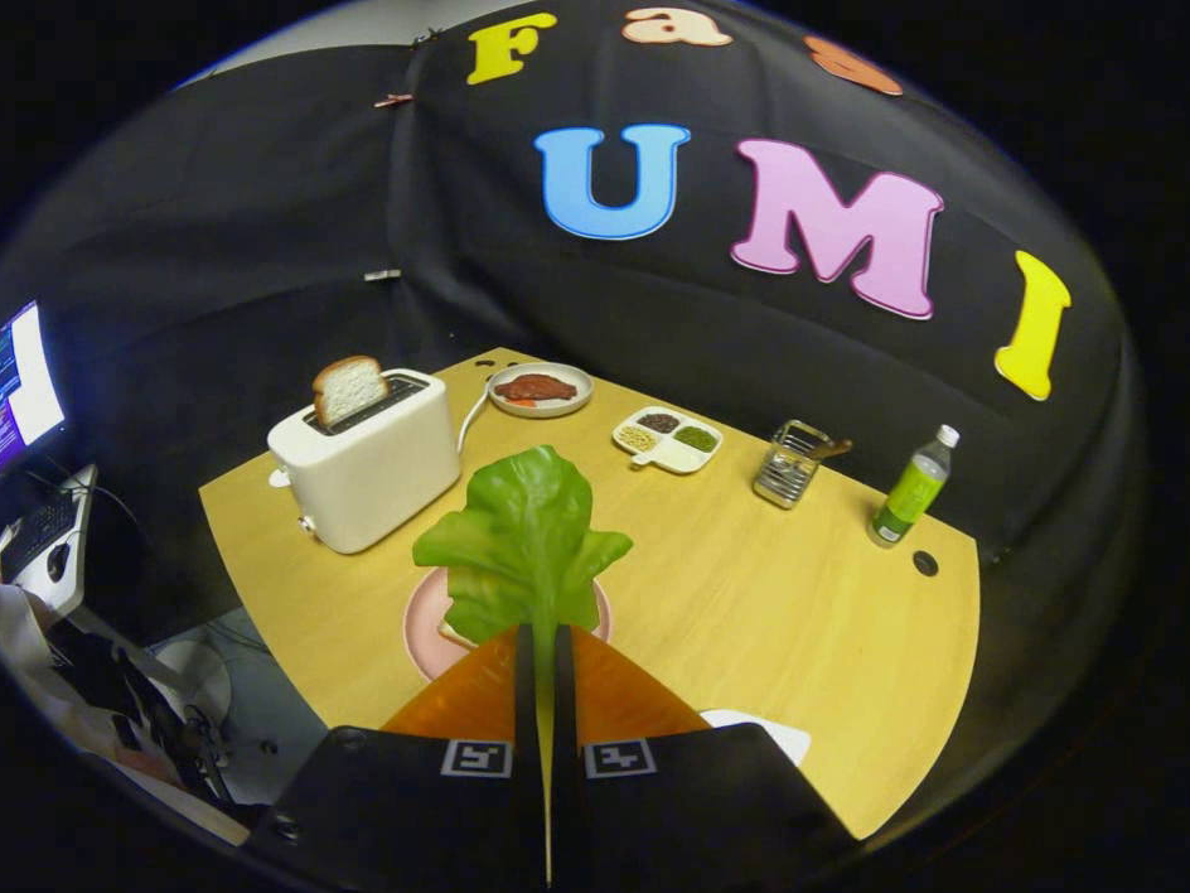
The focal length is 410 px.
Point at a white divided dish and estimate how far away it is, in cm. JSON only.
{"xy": [667, 439], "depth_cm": 63.0}
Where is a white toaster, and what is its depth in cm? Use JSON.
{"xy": [364, 474], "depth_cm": 40.6}
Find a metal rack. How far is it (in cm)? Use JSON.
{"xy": [792, 464], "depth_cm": 51.0}
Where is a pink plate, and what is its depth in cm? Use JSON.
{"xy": [420, 618], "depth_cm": 34.8}
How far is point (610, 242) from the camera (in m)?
0.672
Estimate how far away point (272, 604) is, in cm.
37.2
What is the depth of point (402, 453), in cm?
44.1
